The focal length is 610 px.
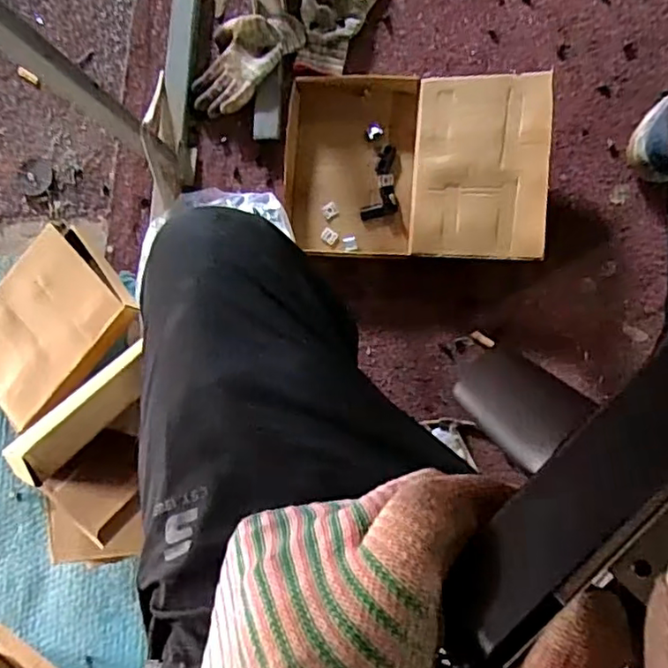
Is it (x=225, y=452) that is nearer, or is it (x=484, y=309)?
(x=225, y=452)

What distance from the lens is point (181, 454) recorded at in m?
0.37

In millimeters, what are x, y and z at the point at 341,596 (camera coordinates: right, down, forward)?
(2, 61, 143)

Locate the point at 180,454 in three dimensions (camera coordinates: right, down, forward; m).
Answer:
(-0.094, 0.073, 0.373)

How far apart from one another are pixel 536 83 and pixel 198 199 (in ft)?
1.66

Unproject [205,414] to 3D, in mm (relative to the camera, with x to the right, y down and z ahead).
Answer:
(-80, 50, 378)

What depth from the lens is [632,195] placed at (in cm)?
84.9

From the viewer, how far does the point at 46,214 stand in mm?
992

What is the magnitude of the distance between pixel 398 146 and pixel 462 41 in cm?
18.7

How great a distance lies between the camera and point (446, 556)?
0.462 ft

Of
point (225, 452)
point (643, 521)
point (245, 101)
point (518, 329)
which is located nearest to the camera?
point (643, 521)

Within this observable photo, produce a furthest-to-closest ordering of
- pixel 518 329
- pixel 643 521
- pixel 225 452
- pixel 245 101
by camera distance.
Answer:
pixel 245 101, pixel 518 329, pixel 225 452, pixel 643 521

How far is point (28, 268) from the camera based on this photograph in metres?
0.88

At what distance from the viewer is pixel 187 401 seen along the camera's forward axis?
38.4cm

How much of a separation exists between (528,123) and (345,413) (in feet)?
1.97

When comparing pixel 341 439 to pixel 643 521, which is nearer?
pixel 643 521

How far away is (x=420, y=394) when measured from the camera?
2.873ft

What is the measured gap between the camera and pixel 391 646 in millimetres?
136

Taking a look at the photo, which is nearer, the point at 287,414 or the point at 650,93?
the point at 287,414

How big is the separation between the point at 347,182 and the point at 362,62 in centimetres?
18.6

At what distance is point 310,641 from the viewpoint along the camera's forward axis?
13.8cm

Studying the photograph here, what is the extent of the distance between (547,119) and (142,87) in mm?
617

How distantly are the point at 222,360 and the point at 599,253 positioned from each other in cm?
64.9
